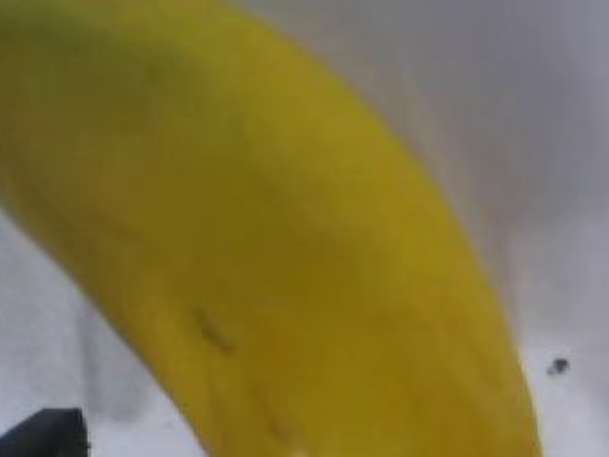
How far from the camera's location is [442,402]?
0.100 m

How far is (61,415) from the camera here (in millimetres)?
116

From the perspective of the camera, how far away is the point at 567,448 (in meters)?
0.131

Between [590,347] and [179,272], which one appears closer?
[179,272]

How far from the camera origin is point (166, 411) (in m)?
0.136

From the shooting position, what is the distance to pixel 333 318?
9.7cm

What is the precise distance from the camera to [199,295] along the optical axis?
97 mm

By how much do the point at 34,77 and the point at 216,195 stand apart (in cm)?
2.3

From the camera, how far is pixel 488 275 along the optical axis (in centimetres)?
12.3

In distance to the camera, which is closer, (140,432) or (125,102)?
(125,102)

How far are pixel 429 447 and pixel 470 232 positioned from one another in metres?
0.033

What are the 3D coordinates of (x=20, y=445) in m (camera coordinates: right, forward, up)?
(-0.032, 0.107, -0.025)

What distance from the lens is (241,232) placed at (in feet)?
0.314

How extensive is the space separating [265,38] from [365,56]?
1.4 cm

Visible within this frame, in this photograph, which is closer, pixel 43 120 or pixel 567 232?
pixel 43 120

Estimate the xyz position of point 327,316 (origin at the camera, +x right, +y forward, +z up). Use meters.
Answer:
(0.002, 0.097, -0.009)

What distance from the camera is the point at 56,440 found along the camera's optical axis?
0.109 metres

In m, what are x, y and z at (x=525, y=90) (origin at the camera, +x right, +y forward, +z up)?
(0.028, 0.114, 0.017)

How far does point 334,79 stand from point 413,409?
0.041m
